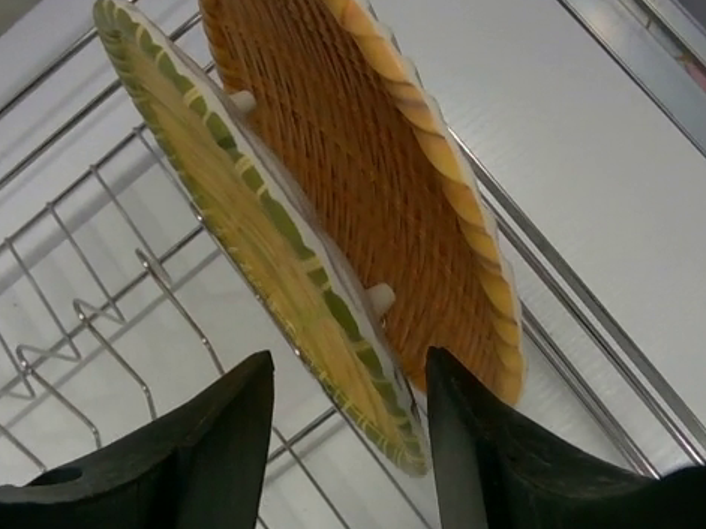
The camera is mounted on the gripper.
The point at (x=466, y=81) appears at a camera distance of 299 millimeters.
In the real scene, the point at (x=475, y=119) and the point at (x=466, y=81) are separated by 20 millimeters, point to point.
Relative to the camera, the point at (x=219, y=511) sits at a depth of 99 millimeters.
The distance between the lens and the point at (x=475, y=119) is 296 millimeters.
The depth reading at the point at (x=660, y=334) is 267 millimeters.
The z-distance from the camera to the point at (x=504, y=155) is 291 millimeters.
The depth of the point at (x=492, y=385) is 148 millimeters.
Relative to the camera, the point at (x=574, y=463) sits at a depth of 78 millimeters.
